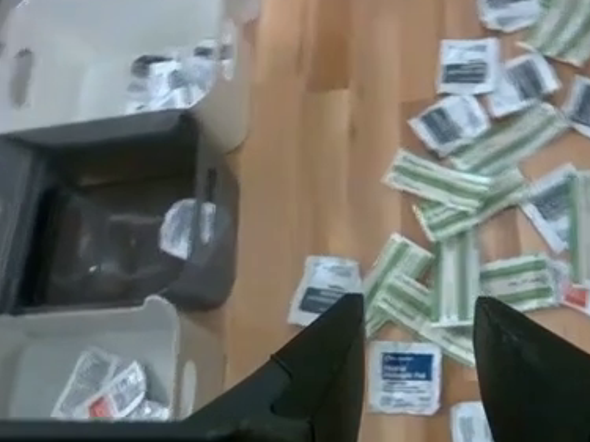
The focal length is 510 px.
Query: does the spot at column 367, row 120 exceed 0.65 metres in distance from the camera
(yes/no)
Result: no
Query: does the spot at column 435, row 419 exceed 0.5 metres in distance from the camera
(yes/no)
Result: no
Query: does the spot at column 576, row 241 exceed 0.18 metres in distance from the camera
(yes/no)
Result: yes
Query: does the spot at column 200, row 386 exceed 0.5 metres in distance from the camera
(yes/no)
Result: no
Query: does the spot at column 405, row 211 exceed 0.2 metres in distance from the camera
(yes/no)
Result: yes
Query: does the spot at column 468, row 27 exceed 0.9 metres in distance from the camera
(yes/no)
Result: no
